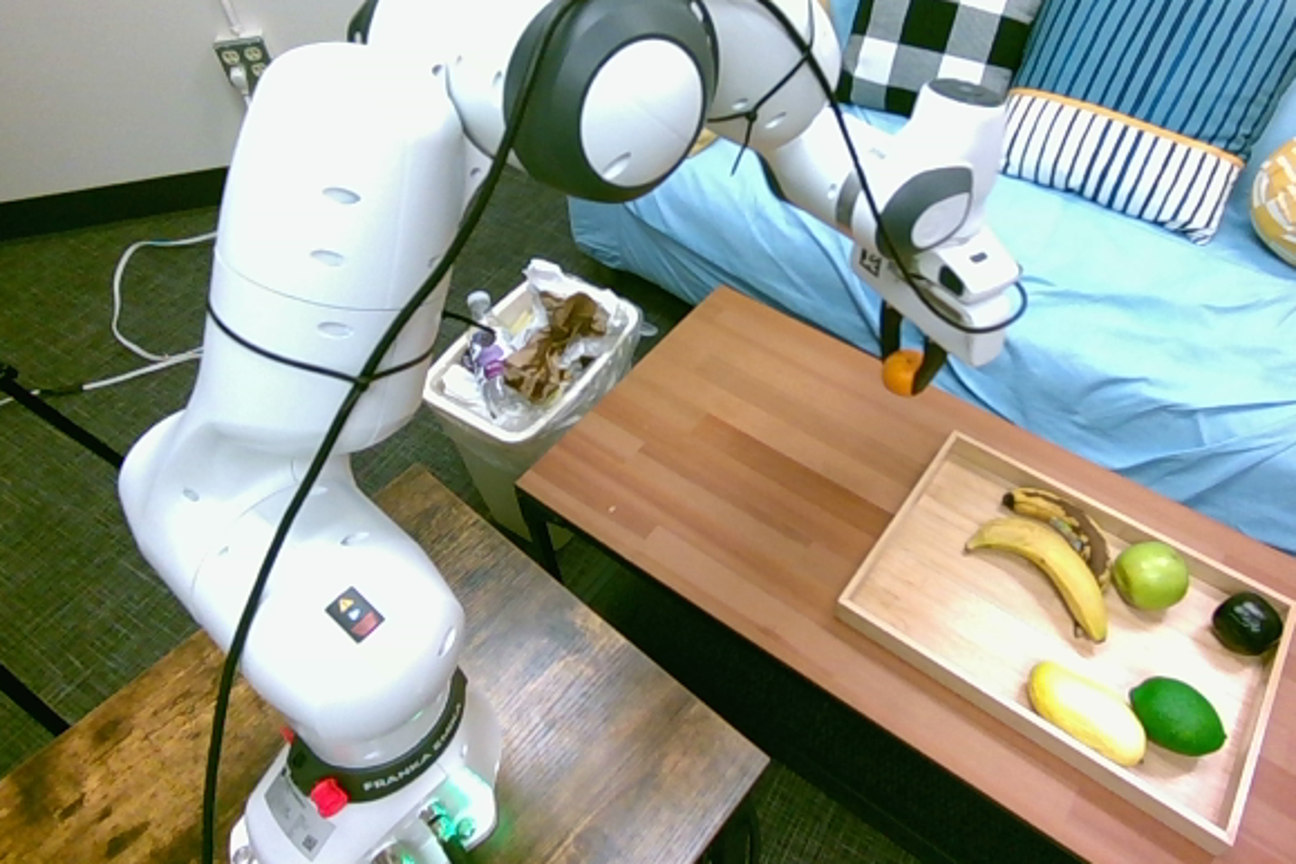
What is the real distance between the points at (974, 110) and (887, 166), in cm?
9.1
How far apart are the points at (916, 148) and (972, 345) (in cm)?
21.7
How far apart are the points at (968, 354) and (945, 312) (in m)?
0.048
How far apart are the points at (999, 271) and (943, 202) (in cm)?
13.4
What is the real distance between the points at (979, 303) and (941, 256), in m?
0.058
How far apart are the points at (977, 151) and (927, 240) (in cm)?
9.2
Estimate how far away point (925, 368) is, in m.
0.977
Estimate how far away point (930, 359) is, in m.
0.964
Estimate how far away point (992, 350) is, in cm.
89.1
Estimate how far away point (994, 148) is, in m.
0.802
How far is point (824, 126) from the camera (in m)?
0.592
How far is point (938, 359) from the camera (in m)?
0.973
